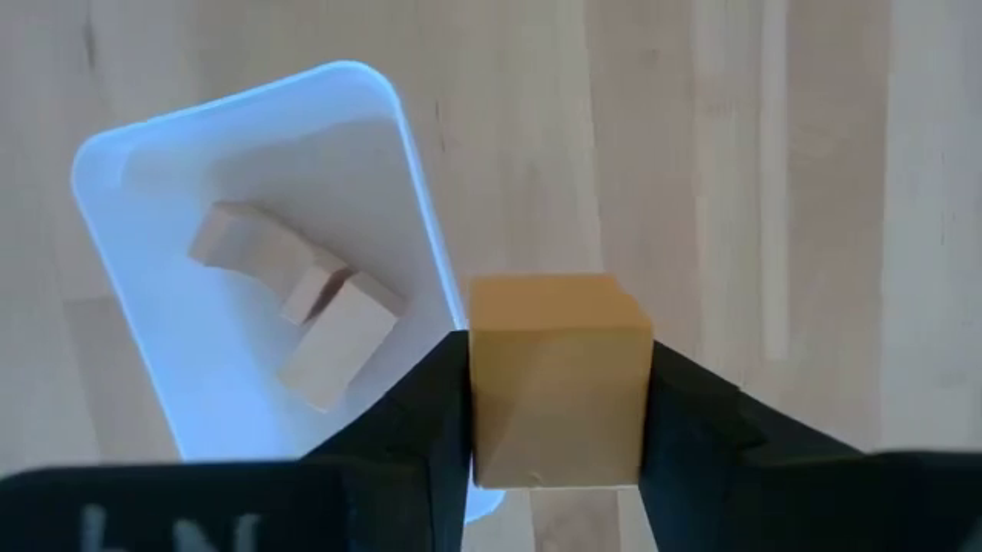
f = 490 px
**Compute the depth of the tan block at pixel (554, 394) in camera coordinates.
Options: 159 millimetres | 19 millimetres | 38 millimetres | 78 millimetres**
78 millimetres

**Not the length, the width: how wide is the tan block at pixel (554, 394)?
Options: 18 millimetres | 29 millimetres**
29 millimetres

